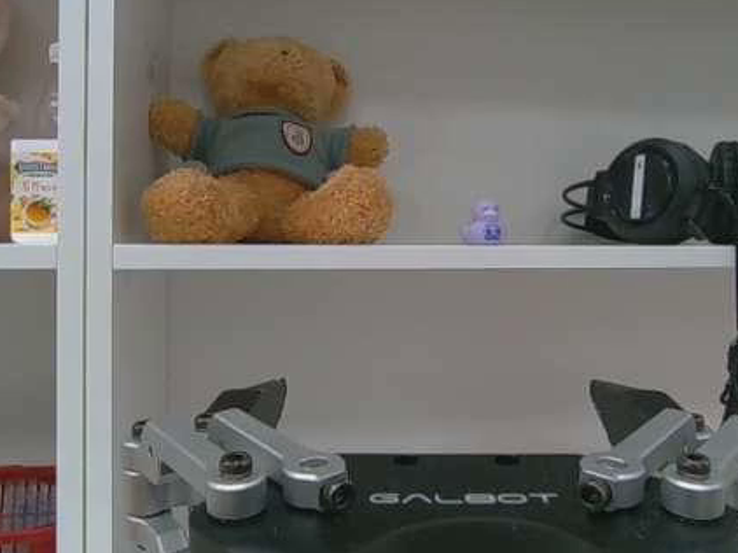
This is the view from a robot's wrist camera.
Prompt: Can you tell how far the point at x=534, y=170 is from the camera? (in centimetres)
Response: 79 cm

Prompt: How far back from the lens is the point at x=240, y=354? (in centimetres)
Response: 76 cm

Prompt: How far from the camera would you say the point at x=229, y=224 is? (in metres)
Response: 0.55 m

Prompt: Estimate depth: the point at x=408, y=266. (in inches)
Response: 21 in

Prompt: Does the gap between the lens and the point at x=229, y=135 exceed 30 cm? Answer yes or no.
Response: yes

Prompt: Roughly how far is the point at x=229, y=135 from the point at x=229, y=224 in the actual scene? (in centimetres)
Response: 13 cm

